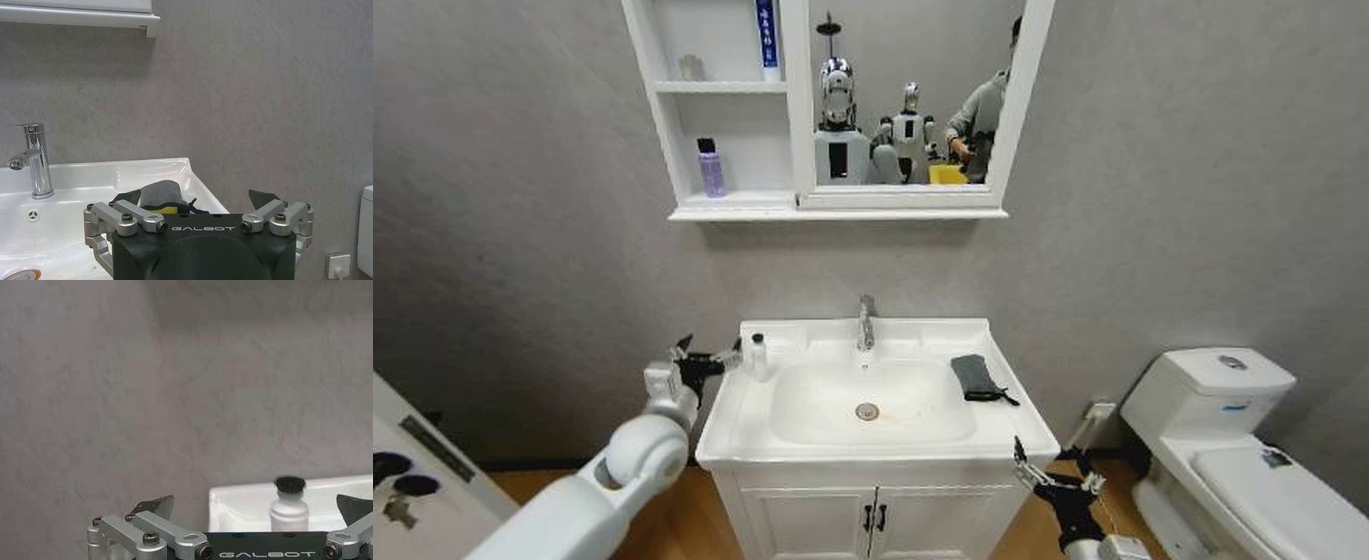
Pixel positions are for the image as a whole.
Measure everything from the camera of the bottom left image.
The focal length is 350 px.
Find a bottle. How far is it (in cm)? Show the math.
Location: (290, 506)
Edge pixels: (272, 503), (306, 503)
Size in the image = 306 - 272 = 34 px
Real size ≈ 3.4 cm
Distance from the camera = focal length * real size / size in the image = 350 * 3.4 / 34 = 35.0 cm
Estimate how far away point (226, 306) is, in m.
0.493
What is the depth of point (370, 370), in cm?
51.6
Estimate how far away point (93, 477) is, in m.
0.543
